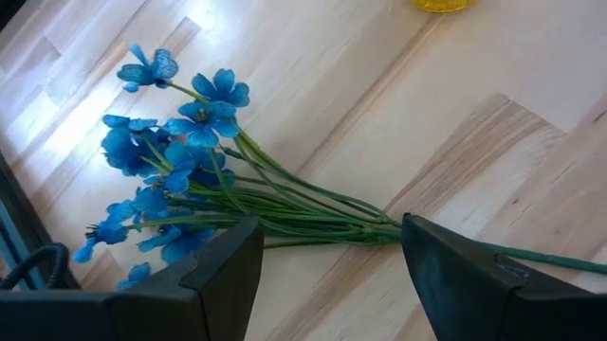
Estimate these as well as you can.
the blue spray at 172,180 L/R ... Left.
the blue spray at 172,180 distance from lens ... 17.0 centimeters.
